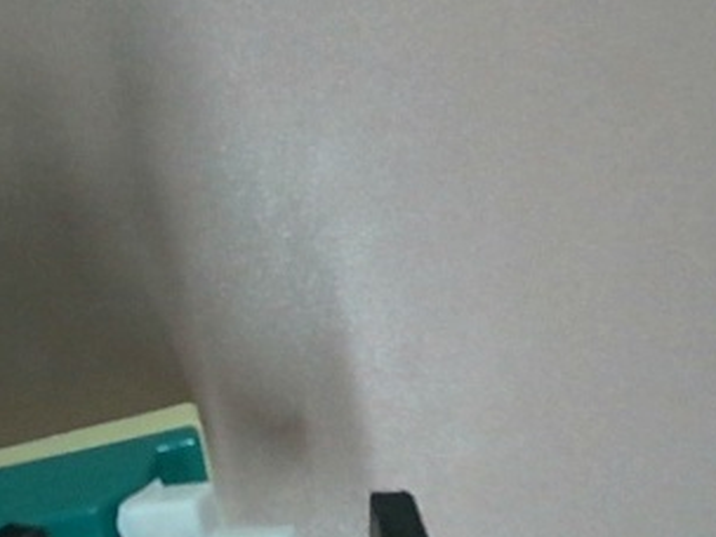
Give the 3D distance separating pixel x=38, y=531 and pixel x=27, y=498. My estimate is 1.3 cm.
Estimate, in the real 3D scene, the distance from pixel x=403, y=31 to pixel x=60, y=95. Somewhere around 7.6 cm.
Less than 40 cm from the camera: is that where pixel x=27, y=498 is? yes
